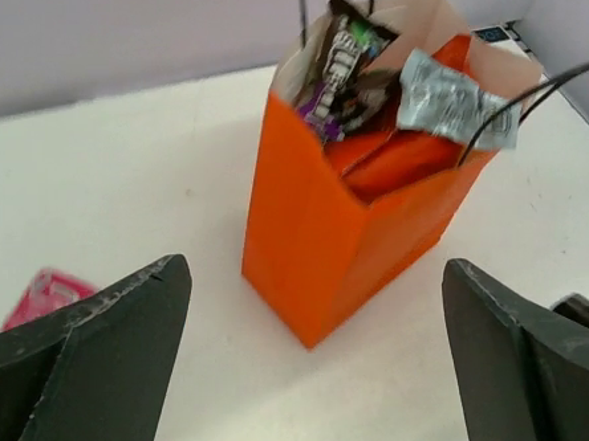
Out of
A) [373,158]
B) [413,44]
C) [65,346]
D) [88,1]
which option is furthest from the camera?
[88,1]

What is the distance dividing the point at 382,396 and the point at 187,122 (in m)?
0.398

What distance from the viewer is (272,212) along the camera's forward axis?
1.372 feet

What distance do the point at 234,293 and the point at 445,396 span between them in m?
0.239

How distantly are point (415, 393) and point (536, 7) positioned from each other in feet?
2.257

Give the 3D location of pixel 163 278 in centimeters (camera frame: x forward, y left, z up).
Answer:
(13.4, 3.3, -1.5)

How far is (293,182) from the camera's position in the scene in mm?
365

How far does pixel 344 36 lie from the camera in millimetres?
392

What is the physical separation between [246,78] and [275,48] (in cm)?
6.1

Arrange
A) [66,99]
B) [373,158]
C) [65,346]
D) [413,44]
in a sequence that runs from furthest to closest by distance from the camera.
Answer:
1. [66,99]
2. [413,44]
3. [373,158]
4. [65,346]

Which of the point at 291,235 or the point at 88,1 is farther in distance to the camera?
the point at 88,1

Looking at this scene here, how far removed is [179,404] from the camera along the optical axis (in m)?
0.487

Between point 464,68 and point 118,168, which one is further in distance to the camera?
point 118,168

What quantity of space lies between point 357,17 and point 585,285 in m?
0.436

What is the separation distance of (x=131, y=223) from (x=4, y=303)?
0.463 feet

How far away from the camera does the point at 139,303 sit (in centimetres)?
11.7

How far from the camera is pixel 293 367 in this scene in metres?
0.516

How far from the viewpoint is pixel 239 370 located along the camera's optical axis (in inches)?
20.02

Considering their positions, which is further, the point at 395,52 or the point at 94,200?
the point at 94,200

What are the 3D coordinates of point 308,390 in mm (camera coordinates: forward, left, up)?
(506, -14, -164)

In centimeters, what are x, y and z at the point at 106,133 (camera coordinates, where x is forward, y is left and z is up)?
(63.6, 22.3, 10.5)

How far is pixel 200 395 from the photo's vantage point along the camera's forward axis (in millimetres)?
493

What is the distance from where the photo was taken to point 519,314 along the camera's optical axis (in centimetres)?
9.6
